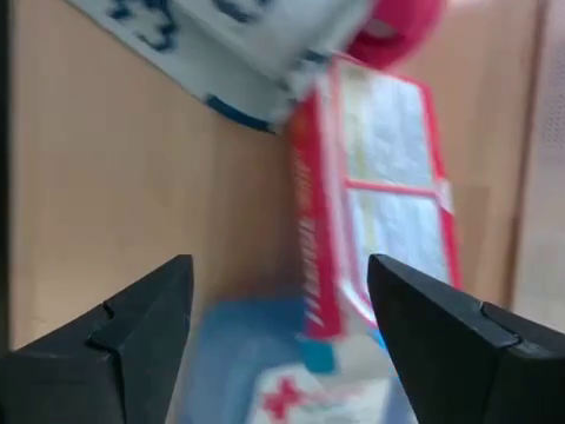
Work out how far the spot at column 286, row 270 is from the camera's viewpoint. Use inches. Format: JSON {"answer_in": 7.2}
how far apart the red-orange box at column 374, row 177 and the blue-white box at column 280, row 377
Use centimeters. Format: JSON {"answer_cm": 8.4}
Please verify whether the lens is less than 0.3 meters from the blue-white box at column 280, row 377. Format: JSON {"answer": true}
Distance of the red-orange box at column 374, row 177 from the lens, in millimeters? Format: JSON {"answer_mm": 154}
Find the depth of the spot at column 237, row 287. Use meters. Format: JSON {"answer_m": 0.171}
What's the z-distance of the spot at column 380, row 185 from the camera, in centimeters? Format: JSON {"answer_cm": 15.6}
